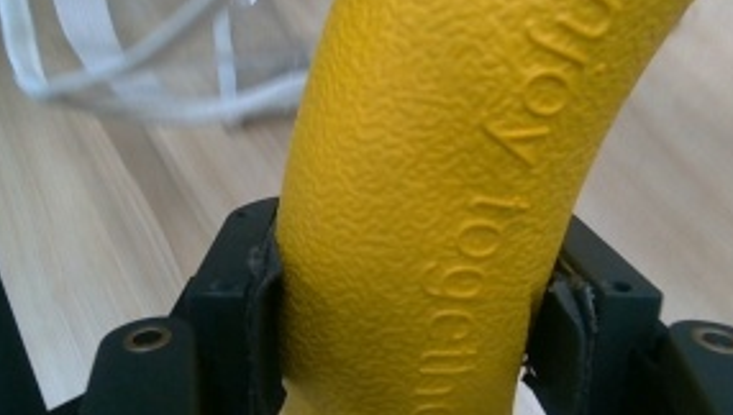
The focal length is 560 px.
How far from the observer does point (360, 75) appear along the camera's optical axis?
0.062 m

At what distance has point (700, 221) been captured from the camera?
0.246 metres

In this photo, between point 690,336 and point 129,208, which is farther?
point 129,208

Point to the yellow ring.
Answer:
(449,198)

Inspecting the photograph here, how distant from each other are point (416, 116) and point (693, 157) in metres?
0.245

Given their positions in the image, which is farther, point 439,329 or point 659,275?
point 659,275

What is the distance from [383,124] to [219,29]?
12.20 inches

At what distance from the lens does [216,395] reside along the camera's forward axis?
70 mm

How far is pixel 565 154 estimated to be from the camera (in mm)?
65

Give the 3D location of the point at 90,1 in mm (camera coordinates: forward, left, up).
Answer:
(253, 127, 95)

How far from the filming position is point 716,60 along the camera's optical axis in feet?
0.913

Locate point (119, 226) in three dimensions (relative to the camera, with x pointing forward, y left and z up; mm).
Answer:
(297, 134, -10)

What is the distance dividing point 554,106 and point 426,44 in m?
0.016

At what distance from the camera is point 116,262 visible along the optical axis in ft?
0.946

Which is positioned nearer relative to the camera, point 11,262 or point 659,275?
point 659,275

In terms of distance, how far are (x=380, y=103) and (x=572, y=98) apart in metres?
0.021

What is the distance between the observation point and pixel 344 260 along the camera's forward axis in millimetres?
69

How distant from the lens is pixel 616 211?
0.254m
